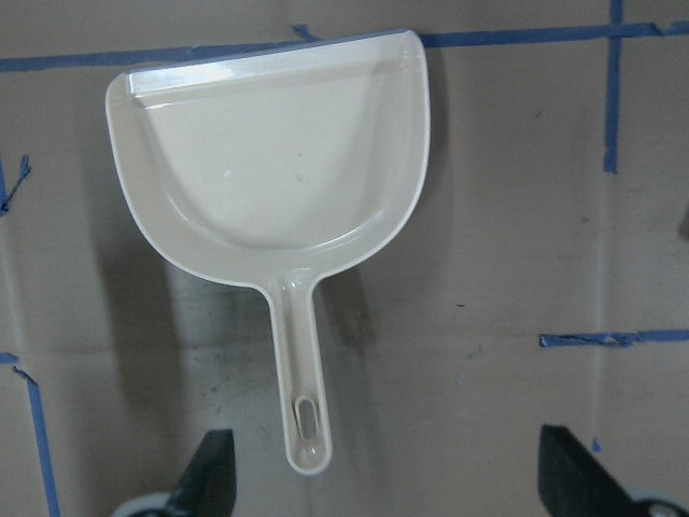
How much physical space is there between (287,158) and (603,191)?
248mm

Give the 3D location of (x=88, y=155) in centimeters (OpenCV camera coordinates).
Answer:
(-20.6, -8.2, 40.0)

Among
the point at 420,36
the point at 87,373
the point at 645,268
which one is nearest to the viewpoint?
the point at 420,36

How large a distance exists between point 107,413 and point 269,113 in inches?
11.58

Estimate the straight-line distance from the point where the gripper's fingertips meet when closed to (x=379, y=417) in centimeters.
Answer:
28.3

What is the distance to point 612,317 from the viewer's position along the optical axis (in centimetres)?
40.9

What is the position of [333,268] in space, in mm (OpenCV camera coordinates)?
(-9, 7, 340)

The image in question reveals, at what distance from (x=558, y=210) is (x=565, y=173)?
29 mm

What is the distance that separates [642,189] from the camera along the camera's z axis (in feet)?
1.281

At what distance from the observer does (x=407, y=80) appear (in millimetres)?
372

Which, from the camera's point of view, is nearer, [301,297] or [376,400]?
[301,297]

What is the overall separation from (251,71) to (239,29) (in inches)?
1.27

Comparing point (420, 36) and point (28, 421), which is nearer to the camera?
point (420, 36)

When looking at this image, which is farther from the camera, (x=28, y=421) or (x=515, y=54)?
(x=28, y=421)

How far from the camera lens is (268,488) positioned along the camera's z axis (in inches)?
17.56

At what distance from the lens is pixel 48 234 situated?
1.353 feet

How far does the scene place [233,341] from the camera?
423mm

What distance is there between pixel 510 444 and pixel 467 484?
0.052 meters

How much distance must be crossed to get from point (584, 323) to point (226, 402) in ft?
1.009

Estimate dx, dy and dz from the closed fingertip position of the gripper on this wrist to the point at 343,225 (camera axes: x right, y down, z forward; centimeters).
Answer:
(-1.4, -8.4, 24.0)

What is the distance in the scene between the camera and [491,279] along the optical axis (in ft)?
1.334

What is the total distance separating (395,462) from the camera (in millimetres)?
438

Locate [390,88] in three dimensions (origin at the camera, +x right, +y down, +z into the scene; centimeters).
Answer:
(3.3, -12.9, 38.0)

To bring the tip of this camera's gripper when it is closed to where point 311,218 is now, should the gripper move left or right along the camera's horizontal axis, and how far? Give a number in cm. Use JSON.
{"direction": "left", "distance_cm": 4.0}

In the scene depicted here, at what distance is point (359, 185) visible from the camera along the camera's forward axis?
0.394m

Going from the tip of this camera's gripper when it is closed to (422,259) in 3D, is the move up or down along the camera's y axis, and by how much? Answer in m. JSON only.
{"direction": "up", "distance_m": 0.057}

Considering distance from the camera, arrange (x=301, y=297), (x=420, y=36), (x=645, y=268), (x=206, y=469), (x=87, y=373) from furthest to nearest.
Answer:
1. (x=87, y=373)
2. (x=645, y=268)
3. (x=420, y=36)
4. (x=301, y=297)
5. (x=206, y=469)
